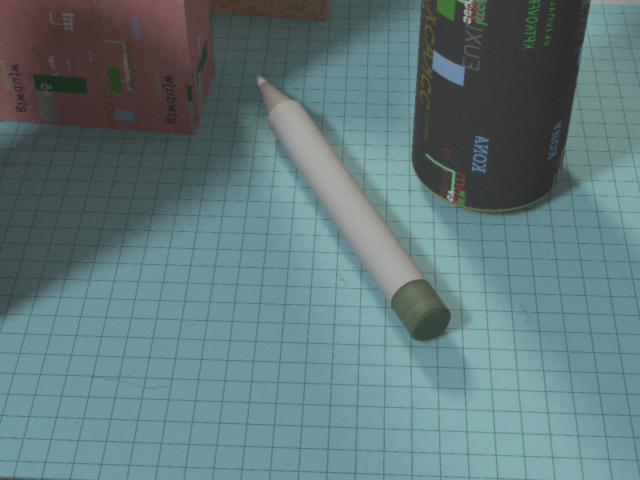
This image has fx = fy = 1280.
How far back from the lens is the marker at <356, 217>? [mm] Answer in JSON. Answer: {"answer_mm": 419}
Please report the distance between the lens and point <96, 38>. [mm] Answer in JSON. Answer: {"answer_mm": 445}
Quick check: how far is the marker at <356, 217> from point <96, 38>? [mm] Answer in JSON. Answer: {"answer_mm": 112}
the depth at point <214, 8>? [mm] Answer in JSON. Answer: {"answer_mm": 526}
